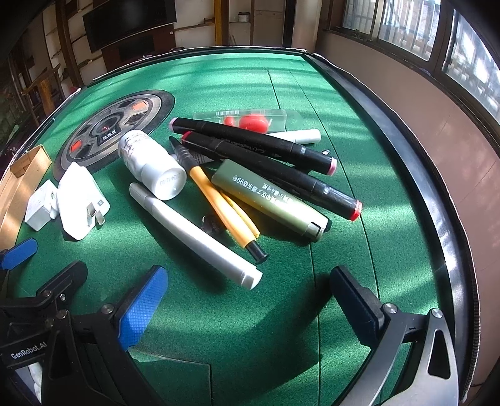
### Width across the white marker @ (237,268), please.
1.3cm

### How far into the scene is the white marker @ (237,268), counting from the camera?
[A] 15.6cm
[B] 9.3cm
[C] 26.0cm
B

